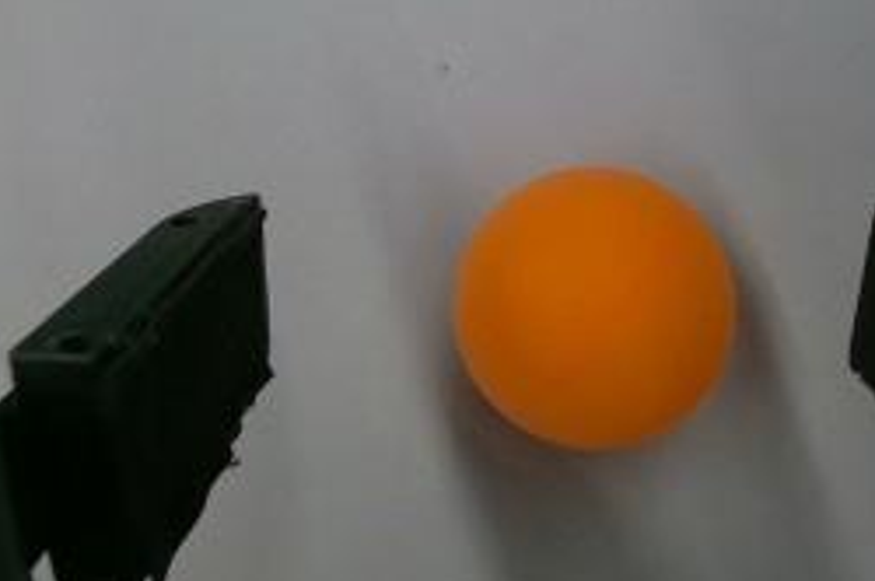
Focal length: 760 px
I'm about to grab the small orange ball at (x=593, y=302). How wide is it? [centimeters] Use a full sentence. The small orange ball at (x=593, y=302) has a width of 3.9 cm.
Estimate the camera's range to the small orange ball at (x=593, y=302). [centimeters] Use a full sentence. Looking through the camera, the small orange ball at (x=593, y=302) is about 9.6 cm away.
